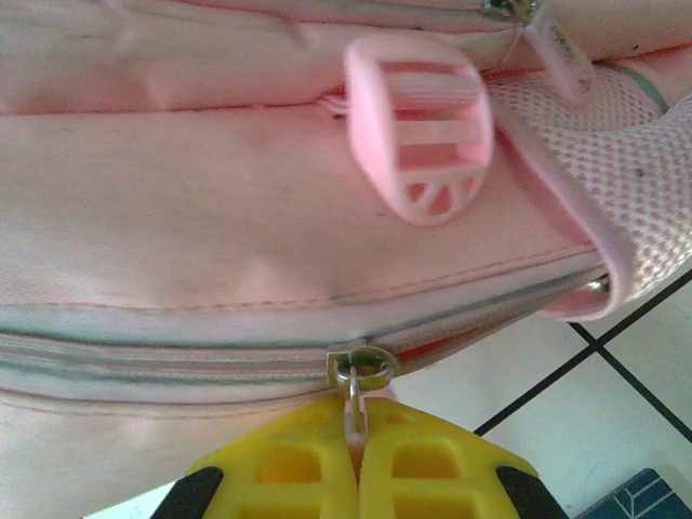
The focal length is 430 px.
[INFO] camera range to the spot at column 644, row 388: 19.3cm
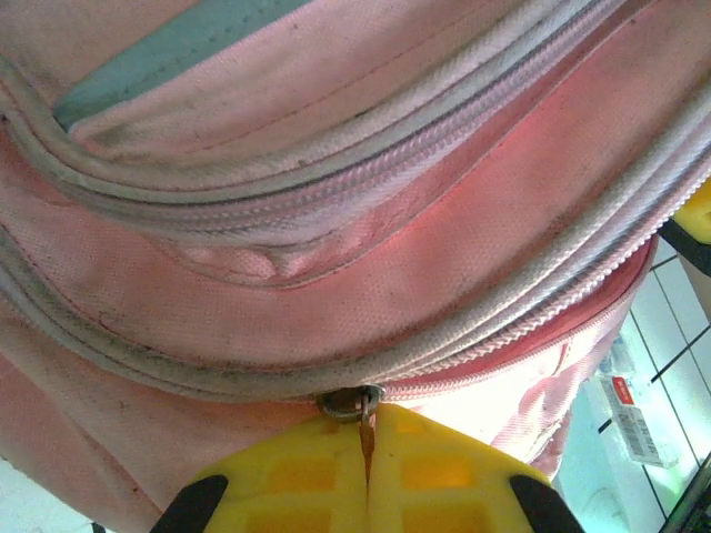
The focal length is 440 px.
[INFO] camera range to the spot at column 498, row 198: 8.5cm
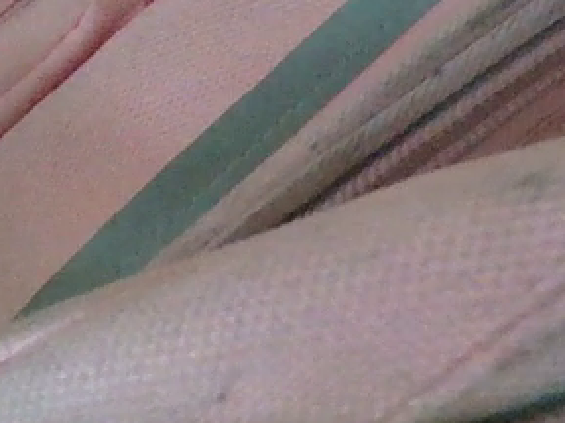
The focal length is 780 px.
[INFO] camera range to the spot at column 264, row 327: 6.3cm
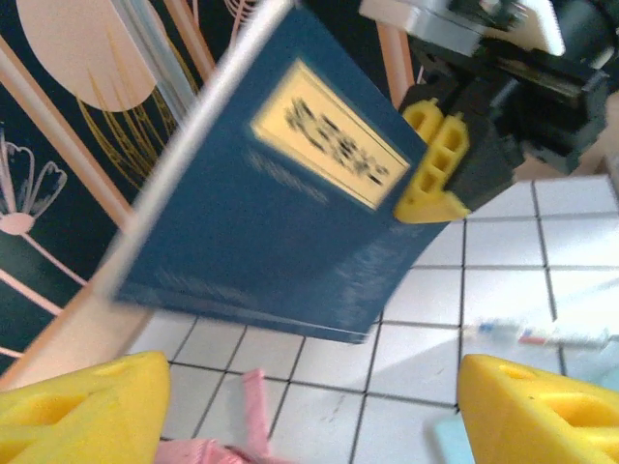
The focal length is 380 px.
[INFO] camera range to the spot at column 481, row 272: 51.7cm
